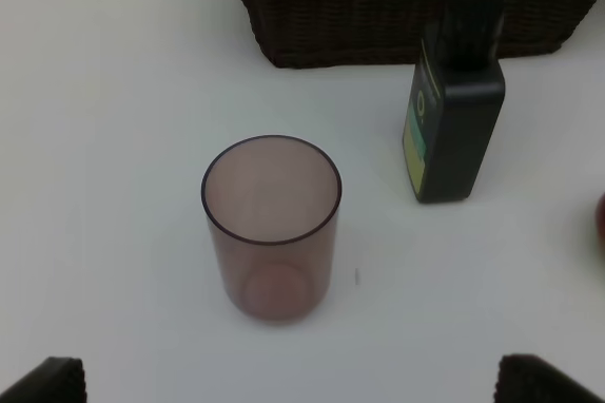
what's the forward distance to the dark green bottle near 455,122 from the fingertips along the gripper's pointing direction
Answer:
26.3 centimetres
Work out how far the dark basket near 405,17 is from the camera's viewpoint.
Answer:
48.1 centimetres
Find the left/right offset of the dark basket near 405,17 relative to the tips of the gripper.
Answer:
Right 9.7 centimetres
to reach the dark green bottle near 455,122 do the jaws go right?
Answer:
Yep
Is the cup near 272,229 left or right of the gripper, and by how much?
Answer:
Left 0.3 centimetres
